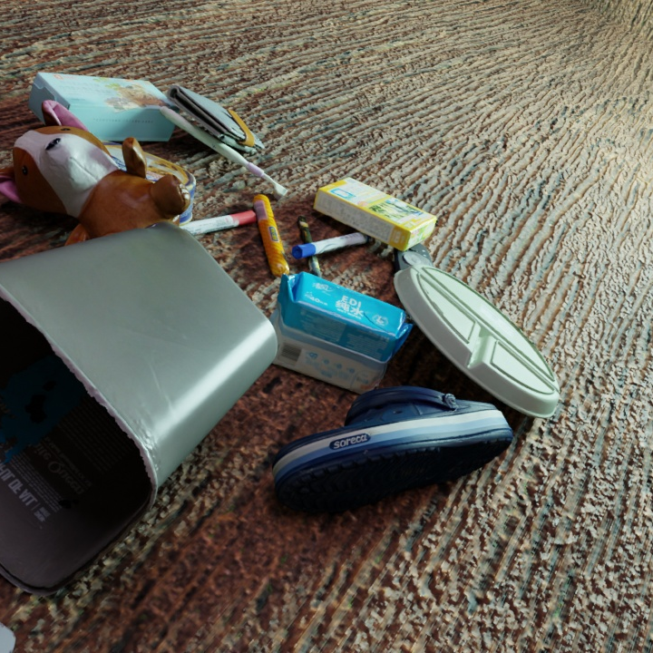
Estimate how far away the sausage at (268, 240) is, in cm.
100.0
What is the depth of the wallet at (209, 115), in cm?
110.0
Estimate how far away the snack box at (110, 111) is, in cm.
104.3
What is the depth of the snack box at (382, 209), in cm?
108.5
